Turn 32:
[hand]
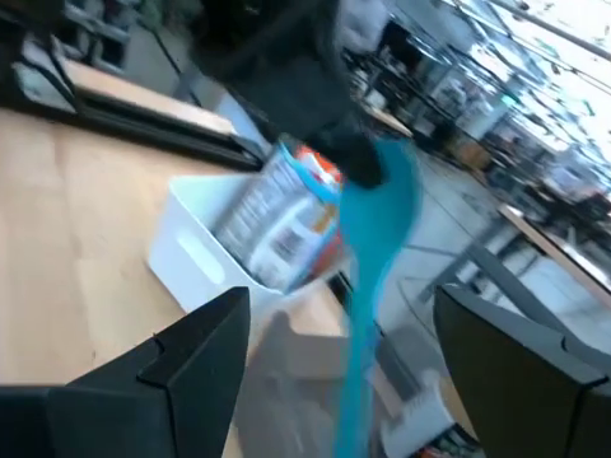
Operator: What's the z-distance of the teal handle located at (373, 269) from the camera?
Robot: I'd estimate 16.5 cm.
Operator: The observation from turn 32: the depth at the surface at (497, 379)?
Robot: Approximately 7.8 cm.
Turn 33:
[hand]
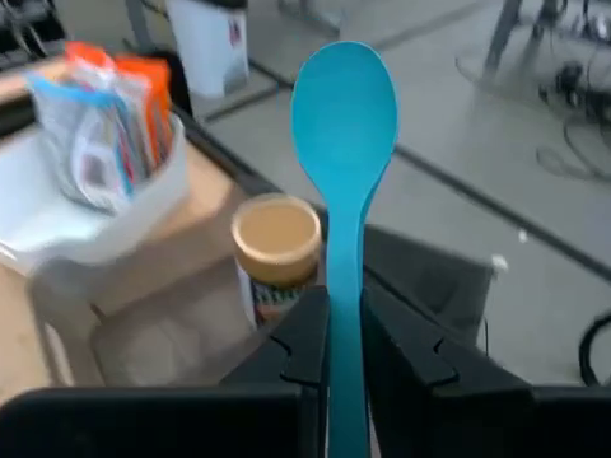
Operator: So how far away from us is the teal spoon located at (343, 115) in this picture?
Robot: I'd estimate 13.0 cm.
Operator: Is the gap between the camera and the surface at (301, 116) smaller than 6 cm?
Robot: no
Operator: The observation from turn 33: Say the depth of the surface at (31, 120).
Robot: Somewhere near 54.2 cm.
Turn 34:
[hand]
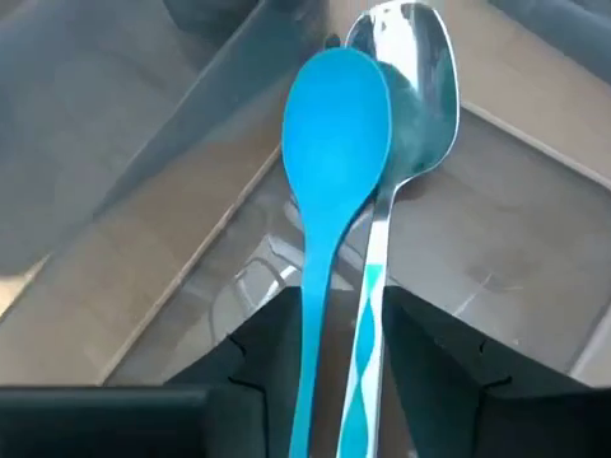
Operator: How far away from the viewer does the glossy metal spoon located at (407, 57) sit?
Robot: Maybe 13.4 cm.
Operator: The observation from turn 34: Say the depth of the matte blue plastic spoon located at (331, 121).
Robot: The depth is 13.2 cm.
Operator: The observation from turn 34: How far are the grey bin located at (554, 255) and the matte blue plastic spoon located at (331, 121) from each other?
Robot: approx 8.5 cm
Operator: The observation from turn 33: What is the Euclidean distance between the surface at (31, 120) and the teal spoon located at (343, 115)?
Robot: 57.1 cm
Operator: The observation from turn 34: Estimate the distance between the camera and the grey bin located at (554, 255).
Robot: It's about 13.5 cm away.
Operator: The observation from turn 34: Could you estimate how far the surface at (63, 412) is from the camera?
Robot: The depth is 3.4 cm.
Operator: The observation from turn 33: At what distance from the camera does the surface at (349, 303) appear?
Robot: 9.8 cm, roughly.
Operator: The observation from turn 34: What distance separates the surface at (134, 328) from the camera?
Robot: About 14.6 cm from the camera.
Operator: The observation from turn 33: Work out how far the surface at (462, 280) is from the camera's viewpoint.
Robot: That's 80.7 cm.
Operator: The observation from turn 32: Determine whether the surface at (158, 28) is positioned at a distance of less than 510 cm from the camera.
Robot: yes
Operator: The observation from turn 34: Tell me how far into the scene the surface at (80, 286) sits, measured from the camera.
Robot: Close to 15.2 cm.
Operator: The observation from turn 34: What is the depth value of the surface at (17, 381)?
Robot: That's 14.6 cm.
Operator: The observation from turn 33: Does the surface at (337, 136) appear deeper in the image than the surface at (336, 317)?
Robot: yes
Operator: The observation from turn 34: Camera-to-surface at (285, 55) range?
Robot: Depth: 16.7 cm.
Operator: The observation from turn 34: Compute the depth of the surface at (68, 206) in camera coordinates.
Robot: About 16.0 cm from the camera.
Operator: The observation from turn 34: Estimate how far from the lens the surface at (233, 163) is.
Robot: The depth is 15.8 cm.
